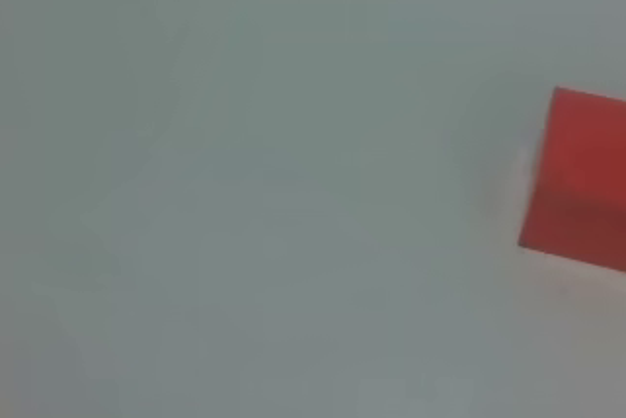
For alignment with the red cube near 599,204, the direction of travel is right.
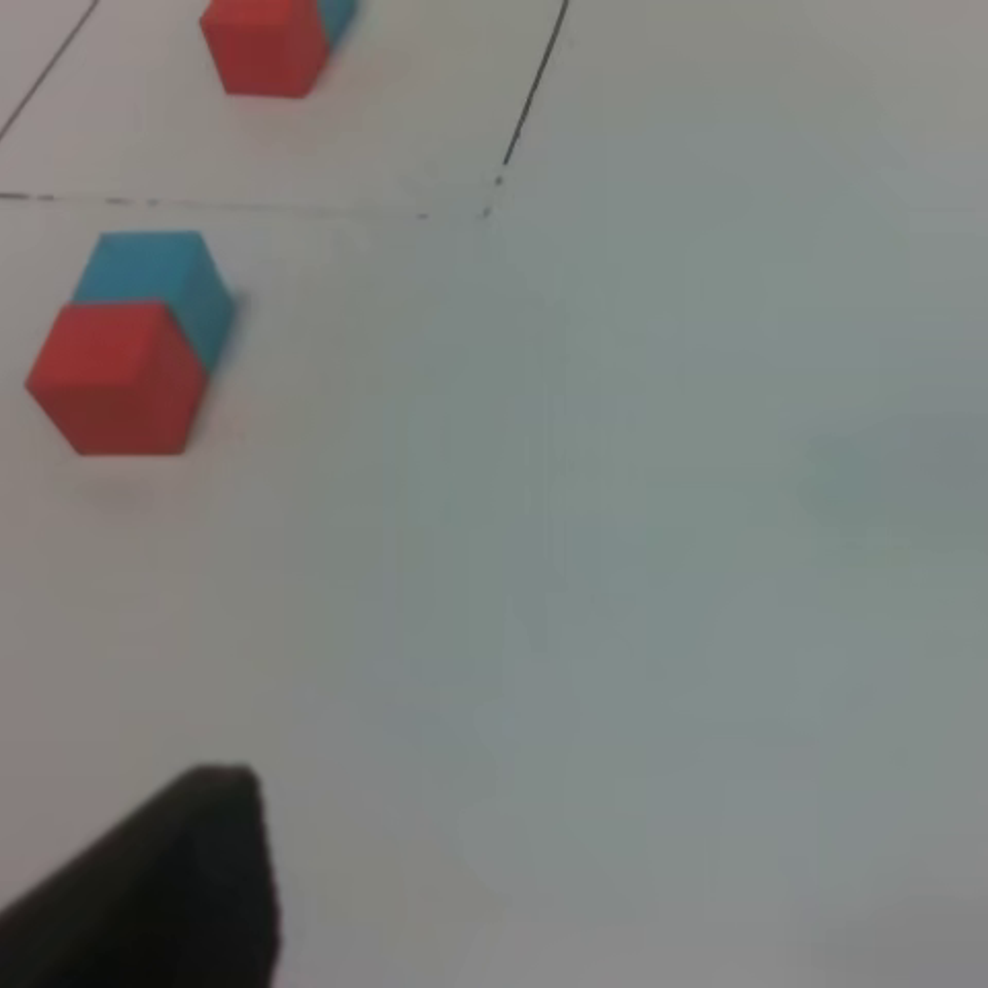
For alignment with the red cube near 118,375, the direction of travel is left.
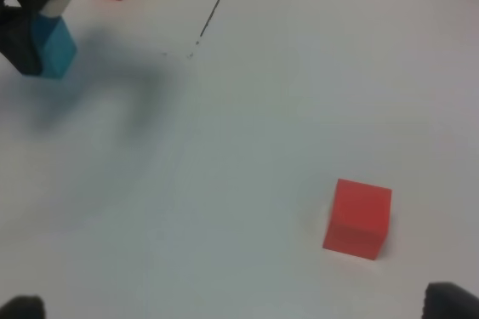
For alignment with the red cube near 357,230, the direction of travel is right.
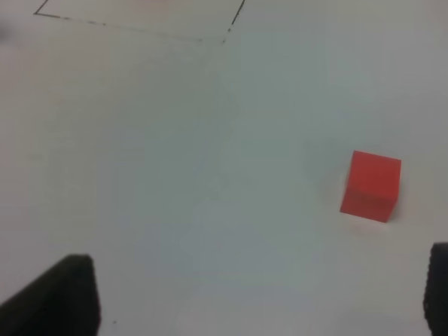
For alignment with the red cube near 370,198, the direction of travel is right.
